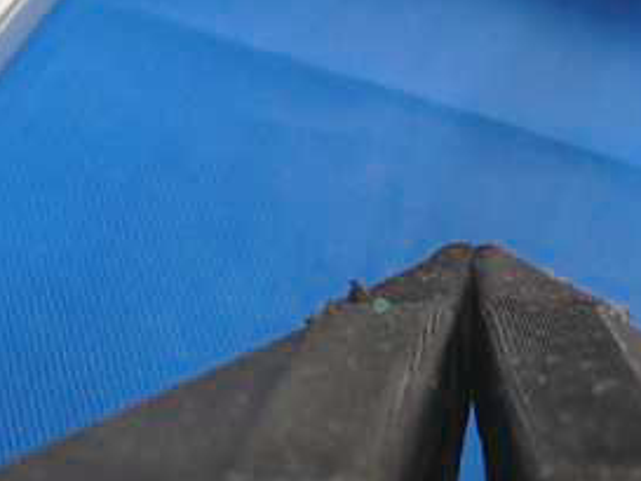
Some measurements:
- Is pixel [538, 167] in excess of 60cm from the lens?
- no
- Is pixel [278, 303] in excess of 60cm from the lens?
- no
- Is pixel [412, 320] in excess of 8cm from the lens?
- yes
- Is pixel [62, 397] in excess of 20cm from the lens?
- yes
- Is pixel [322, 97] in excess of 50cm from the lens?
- no
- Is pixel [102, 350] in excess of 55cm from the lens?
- no
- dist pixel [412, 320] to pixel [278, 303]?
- Best guess: 16.0cm.
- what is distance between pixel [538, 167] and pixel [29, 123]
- They're about 10.3cm apart.
